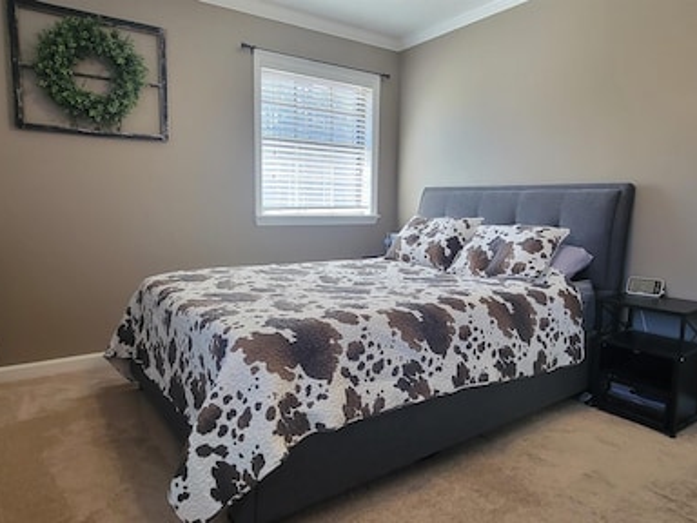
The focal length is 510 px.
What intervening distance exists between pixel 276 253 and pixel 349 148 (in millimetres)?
1084

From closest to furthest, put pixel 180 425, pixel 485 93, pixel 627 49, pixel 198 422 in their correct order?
pixel 198 422
pixel 180 425
pixel 627 49
pixel 485 93

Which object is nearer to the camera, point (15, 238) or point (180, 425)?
point (180, 425)

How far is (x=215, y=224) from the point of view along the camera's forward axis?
3.62 metres

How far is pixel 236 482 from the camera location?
4.92 ft

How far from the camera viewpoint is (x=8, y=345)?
305cm

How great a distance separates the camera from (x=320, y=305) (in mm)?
1976

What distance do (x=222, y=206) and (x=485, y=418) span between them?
7.66ft

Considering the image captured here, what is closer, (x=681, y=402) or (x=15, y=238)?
(x=681, y=402)

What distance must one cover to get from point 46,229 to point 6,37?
3.50 feet

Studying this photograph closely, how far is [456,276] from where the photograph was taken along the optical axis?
278cm

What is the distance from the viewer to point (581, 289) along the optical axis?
2.67m

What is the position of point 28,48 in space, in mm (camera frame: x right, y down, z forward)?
(-1784, -1191, 2891)

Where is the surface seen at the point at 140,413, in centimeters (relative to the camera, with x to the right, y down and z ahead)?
(-105, 77, 260)

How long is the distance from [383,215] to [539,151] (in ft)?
5.14

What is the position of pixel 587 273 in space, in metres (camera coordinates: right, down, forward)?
(1.37, 0.07, 2.84)

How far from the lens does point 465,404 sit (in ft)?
6.94

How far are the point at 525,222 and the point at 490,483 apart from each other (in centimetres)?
174

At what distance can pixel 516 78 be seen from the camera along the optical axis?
3.37 metres

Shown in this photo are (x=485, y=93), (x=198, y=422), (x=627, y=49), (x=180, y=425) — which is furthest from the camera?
(x=485, y=93)

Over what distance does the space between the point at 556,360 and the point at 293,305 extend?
1.36m

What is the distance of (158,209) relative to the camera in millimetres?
3399

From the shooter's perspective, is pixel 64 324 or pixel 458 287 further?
pixel 64 324
